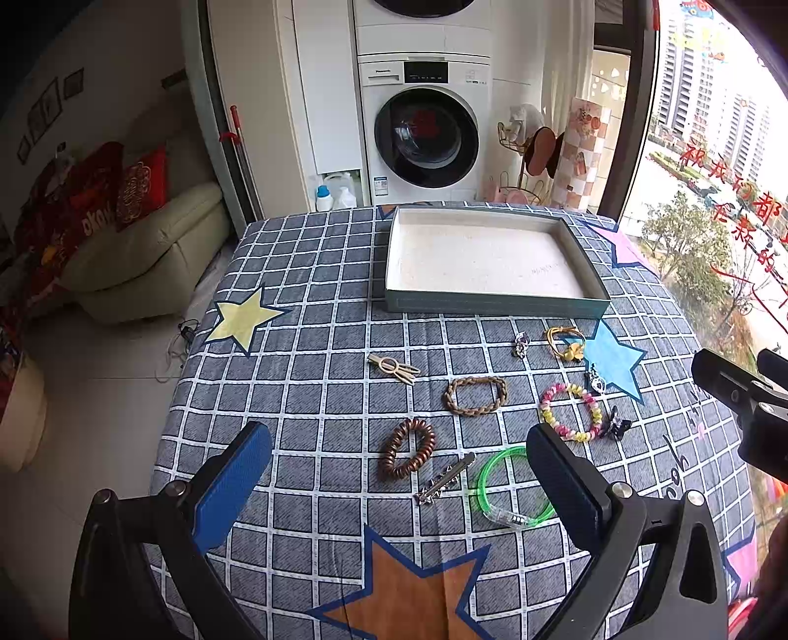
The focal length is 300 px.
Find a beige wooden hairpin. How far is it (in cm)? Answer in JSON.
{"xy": [406, 374], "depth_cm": 30.8}
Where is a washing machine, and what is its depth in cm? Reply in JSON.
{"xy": [425, 110], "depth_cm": 102.6}
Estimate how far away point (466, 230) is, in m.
0.472
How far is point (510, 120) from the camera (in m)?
1.068
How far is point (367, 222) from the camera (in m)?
0.503
